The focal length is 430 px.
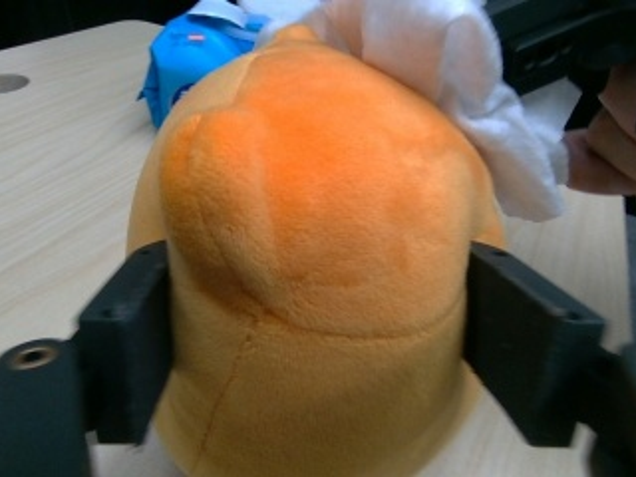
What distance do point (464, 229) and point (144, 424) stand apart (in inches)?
2.64

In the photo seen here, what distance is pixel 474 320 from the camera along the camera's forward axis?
3.55 inches

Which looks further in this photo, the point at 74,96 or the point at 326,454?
the point at 74,96

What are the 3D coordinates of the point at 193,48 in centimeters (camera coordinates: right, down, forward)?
(-8.9, -13.6, 30.1)

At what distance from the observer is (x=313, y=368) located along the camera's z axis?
74 millimetres

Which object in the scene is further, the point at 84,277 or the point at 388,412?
the point at 84,277

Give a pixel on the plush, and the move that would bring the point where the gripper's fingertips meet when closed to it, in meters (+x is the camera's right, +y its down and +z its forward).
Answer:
(315, 229), offset (0.000, -0.009, -0.044)

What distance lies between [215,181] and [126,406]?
1.50 inches

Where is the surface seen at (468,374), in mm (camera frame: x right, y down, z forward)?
(33, 30, 98)

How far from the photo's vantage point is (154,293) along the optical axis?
0.236 ft

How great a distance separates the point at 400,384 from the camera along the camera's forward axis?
0.078 m

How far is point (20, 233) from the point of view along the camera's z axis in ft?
0.756

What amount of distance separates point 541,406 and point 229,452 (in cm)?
5.5

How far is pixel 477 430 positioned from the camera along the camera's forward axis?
180mm

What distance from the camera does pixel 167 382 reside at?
82mm

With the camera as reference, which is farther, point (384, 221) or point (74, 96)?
point (74, 96)

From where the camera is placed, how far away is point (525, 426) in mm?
77

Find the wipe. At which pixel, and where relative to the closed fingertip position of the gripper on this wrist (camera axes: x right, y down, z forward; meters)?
(444,68), offset (0.027, -0.043, -0.021)

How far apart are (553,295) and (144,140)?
316 millimetres
